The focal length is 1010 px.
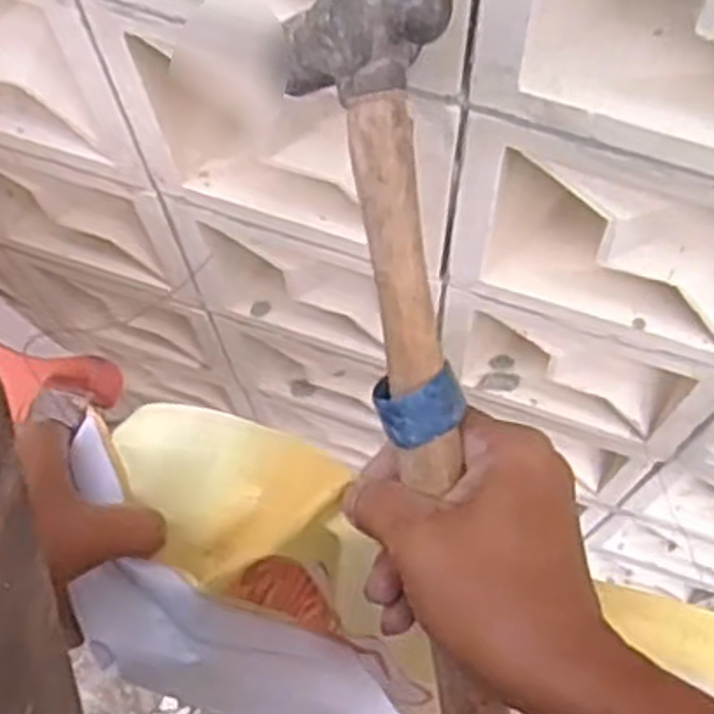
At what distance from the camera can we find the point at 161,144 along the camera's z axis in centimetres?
61.6

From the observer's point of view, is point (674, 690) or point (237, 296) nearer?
point (674, 690)

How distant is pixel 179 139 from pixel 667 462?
0.469 metres

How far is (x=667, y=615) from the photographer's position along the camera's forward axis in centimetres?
50.7

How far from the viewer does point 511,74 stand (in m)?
0.438

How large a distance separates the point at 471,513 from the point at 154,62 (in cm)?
31.6

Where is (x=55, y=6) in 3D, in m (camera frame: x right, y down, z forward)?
(-0.151, -0.176, 0.511)

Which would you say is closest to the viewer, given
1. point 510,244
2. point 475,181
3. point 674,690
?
point 674,690

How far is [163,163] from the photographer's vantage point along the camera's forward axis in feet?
2.077

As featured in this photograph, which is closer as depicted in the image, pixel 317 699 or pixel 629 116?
pixel 629 116

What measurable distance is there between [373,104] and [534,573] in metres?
0.179

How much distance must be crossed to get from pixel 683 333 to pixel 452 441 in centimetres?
28.3

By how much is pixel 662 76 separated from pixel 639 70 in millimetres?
11

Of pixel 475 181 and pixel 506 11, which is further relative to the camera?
pixel 475 181

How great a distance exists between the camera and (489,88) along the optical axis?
1.492 feet

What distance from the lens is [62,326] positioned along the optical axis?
3.412ft

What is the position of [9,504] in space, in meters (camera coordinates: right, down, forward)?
(-0.078, 0.033, 0.227)

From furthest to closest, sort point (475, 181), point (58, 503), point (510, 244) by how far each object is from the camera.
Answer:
point (510, 244) > point (475, 181) > point (58, 503)

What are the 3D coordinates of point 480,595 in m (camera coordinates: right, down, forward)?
(0.044, 0.084, 0.354)

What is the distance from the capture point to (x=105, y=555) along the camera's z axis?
443 millimetres

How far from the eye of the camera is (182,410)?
0.480m

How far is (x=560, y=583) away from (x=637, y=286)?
0.955ft

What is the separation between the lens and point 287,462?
0.458 metres
